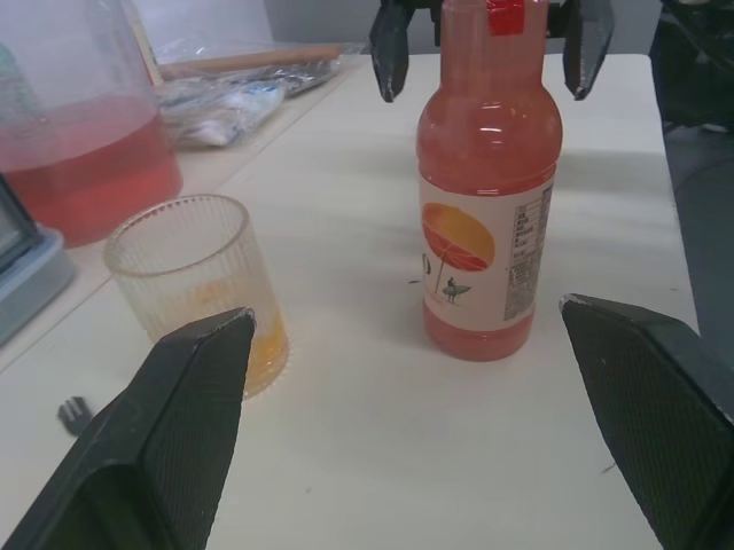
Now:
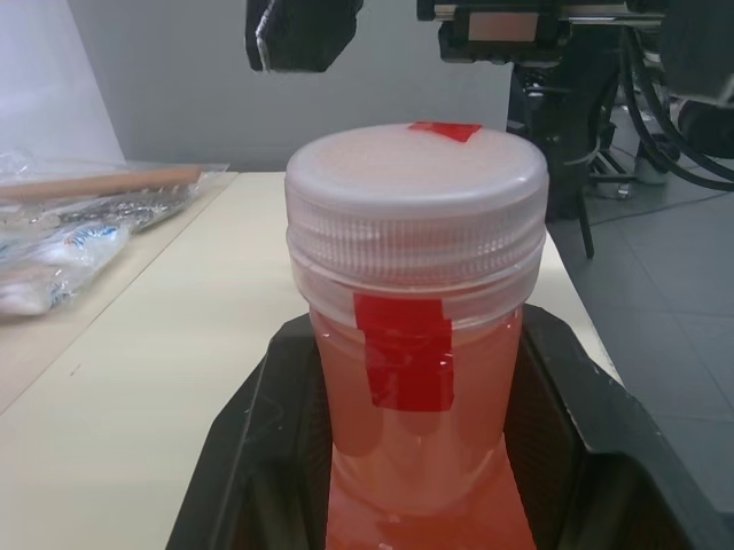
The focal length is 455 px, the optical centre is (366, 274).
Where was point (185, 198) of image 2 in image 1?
[327, 72]
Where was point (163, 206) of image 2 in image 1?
[310, 76]
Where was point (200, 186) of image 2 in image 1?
[339, 62]
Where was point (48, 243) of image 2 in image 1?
[229, 93]
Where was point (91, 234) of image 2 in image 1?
[259, 88]
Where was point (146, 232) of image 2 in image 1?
[294, 97]
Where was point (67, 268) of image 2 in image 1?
[243, 111]
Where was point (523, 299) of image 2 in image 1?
out of view
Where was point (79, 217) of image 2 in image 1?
[247, 81]
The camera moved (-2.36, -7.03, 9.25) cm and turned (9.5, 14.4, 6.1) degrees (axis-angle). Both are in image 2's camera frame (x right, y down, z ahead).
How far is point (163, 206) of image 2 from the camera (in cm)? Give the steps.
Match in image 1: (310, 76)
Lens distortion: small
Corrected for the turn = (310, 76) rotated by (-9.5, -14.4, -6.1) degrees = (177, 163)
Shift in y = 163 - 206 = -43 px
Pixels from centre = 163 - 274 = -111 px
Depth = (focal length · move down - pixels from centre · move ahead) / shift = (455 · (-7.03) - (-111) · 9.25) / (-43) = (-3198.65 - (-1026.75)) / (-43) = -2171.9 / (-43) = 50.5 cm
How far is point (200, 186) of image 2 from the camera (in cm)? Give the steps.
Match in image 1: (339, 62)
Lens distortion: small
Corrected for the turn = (339, 62) rotated by (-9.5, -14.4, -6.1) degrees = (207, 150)
Shift in y = 150 - 186 = -36 px
Pixels from centre = 150 - 274 = -124 px
Depth = (focal length · move down - pixels from centre · move ahead) / shift = (455 · (-7.03) - (-124) · 9.25) / (-36) = (-3198.65 - (-1147)) / (-36) = -2051.65 / (-36) = 57.0 cm
